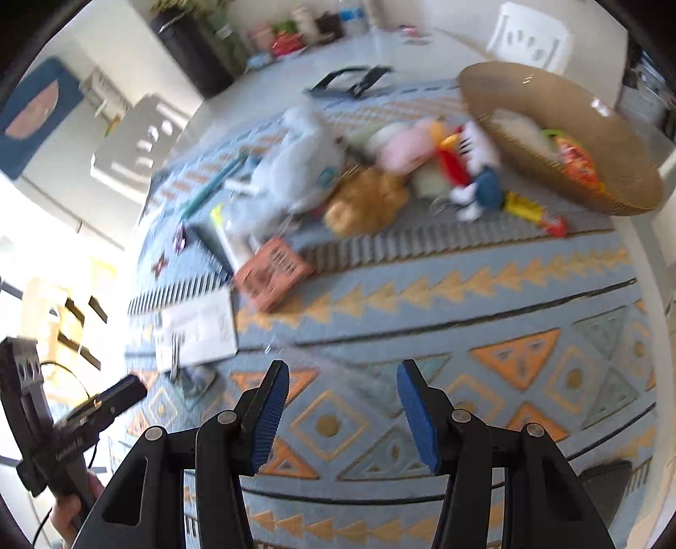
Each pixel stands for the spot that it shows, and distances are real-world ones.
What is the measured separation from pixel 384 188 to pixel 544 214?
0.153 metres

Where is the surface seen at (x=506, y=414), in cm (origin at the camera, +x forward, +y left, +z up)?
(14.6, -11.9, -8.3)

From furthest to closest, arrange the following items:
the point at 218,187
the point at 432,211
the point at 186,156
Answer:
the point at 186,156 > the point at 218,187 > the point at 432,211

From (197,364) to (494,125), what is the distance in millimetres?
348

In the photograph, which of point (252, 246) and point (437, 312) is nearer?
point (437, 312)

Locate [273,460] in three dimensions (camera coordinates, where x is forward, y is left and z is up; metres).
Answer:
(0.179, 0.056, -0.133)

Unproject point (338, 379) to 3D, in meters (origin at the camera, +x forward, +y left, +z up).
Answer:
(0.190, 0.002, -0.060)

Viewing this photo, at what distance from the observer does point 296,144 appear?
0.595 feet

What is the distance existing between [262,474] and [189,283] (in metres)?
0.221

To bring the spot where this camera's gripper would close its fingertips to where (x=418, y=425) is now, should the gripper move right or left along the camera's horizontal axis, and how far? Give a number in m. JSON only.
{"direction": "right", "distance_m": 0.027}

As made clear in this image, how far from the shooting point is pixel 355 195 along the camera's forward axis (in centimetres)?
18.4

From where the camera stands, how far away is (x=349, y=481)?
160mm

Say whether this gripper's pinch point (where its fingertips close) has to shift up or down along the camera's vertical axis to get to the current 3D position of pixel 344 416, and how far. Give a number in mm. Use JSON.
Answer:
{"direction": "down", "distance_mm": 50}

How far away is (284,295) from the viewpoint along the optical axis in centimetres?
20.8

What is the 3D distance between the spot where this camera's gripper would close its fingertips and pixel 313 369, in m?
0.074

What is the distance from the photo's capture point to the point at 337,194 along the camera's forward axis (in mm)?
189

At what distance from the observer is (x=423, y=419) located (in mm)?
79

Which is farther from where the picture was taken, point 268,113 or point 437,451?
point 268,113

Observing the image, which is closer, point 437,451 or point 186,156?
point 437,451

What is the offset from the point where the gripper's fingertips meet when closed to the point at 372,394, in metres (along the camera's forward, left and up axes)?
(0.050, -0.022, -0.033)

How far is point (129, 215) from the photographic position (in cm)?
50.9

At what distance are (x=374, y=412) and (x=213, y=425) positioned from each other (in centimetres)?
13.0

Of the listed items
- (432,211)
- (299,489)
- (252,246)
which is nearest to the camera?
(299,489)

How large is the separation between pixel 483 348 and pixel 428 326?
46 millimetres

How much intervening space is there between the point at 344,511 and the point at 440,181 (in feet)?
0.898

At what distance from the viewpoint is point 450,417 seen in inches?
2.91

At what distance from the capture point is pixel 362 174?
0.620 feet
